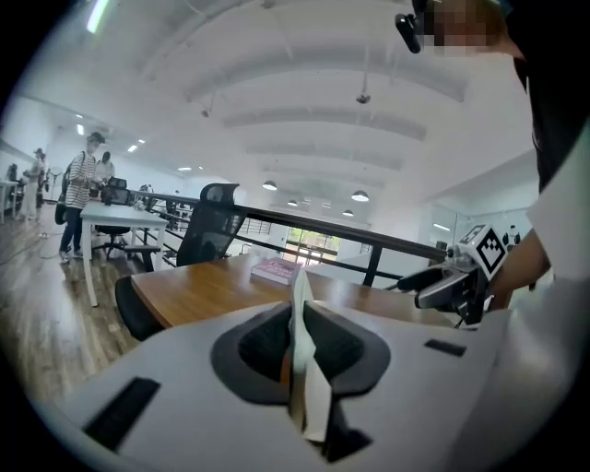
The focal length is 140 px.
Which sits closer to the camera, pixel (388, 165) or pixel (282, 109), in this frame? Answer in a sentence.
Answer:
When pixel (388, 165) and pixel (282, 109) are compared by distance to the camera, the closer is pixel (282, 109).
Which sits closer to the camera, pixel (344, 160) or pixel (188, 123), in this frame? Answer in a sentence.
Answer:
When pixel (344, 160) and pixel (188, 123) are compared by distance to the camera, the closer is pixel (188, 123).
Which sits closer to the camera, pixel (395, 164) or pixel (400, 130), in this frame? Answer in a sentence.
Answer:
When pixel (395, 164) and pixel (400, 130) are compared by distance to the camera, the closer is pixel (400, 130).
